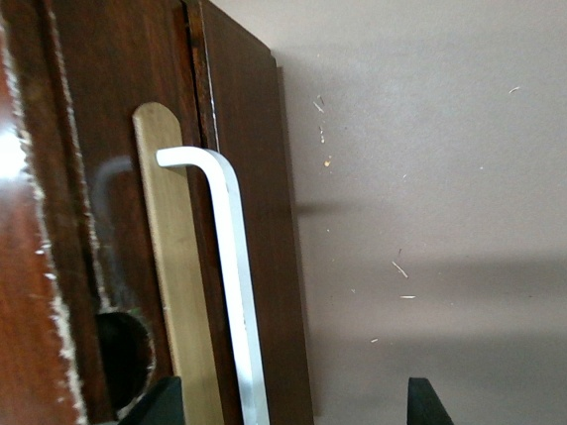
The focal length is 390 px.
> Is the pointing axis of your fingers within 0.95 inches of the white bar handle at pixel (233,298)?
No.
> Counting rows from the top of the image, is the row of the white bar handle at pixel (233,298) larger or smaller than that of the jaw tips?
Smaller.
